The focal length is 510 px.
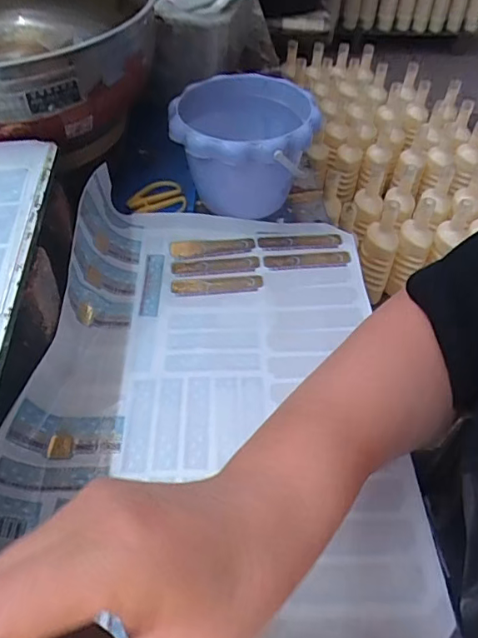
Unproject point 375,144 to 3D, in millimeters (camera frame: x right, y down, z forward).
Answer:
(415, -531, 1539)

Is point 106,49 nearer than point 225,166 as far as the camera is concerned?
Yes

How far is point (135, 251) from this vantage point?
54.0cm

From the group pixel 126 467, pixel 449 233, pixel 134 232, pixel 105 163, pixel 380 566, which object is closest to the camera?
pixel 380 566

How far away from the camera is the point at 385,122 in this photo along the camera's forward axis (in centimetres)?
160.4

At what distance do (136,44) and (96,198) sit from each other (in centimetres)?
14.8

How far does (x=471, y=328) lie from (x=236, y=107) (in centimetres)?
43.2

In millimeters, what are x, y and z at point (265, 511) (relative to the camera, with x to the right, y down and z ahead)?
(10, 76, 198)

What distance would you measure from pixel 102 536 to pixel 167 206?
47.6cm

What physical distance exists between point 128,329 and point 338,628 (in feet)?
0.976

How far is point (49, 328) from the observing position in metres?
0.389

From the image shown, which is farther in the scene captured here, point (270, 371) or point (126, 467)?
point (270, 371)

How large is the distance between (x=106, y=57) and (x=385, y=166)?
1186mm

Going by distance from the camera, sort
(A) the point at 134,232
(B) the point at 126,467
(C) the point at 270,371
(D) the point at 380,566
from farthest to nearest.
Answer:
(A) the point at 134,232 > (C) the point at 270,371 > (B) the point at 126,467 > (D) the point at 380,566

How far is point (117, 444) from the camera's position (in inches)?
15.93

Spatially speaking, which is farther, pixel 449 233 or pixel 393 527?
pixel 449 233

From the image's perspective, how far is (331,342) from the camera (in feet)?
1.546

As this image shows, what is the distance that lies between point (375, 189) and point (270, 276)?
0.850m

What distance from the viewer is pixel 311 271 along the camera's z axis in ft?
1.736

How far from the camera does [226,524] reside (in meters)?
0.181

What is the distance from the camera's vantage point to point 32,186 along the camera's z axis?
0.399m

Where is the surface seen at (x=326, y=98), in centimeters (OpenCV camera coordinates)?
(31.2, -78.8, 180.8)

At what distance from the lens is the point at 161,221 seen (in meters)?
0.559
